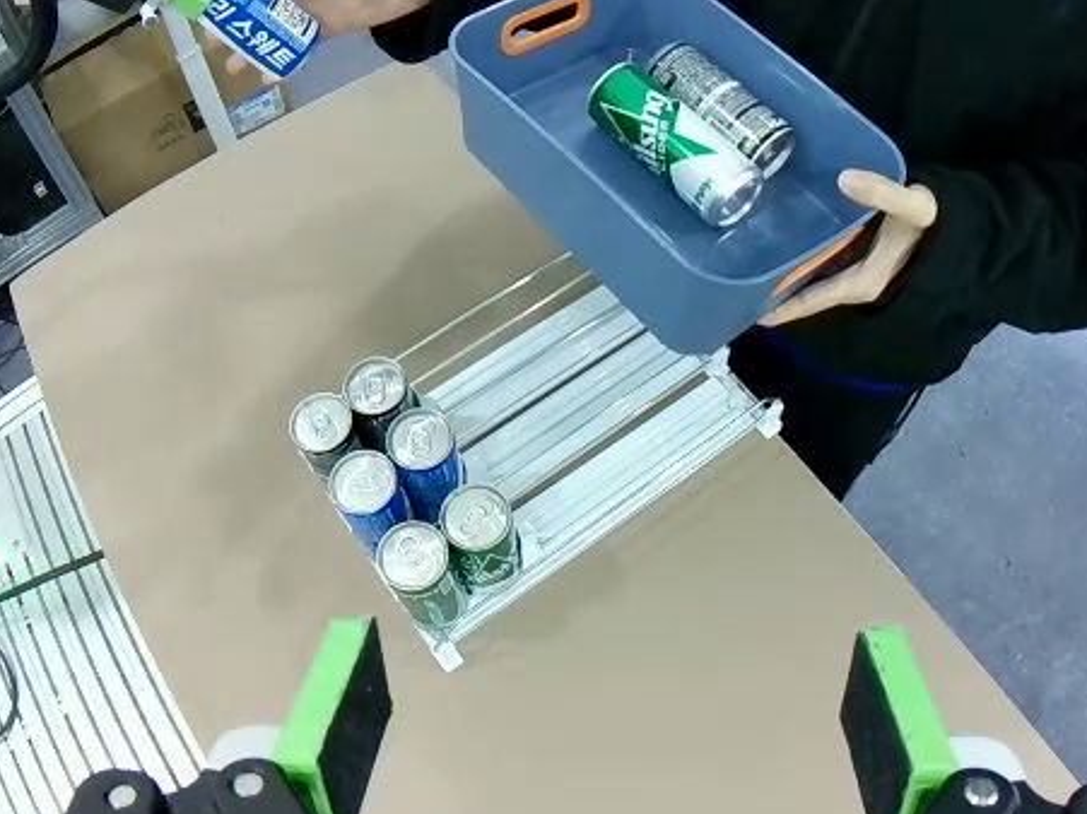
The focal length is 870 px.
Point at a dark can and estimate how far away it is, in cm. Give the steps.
Pixel: (476, 516)
Opposite edges: (452, 544), (515, 526)
Apparent size = sqrt((515 - 452)^2 + (544 - 526)^2) = 66 px
Real size ≈ 4.7 cm
Distance = focal length * real size / apparent size = 870 * 4.7 / 66 = 62.0 cm
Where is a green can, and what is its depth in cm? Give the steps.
Pixel: (676, 143)
Opposite edges: (652, 170), (700, 116)
Apparent size = sqrt((700 - 652)^2 + (170 - 116)^2) = 72 px
Real size ≈ 5.0 cm
Distance = focal length * real size / apparent size = 870 * 5.0 / 72 = 60.4 cm
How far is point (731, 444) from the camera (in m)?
0.801
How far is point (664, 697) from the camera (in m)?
0.695
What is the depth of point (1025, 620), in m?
1.656
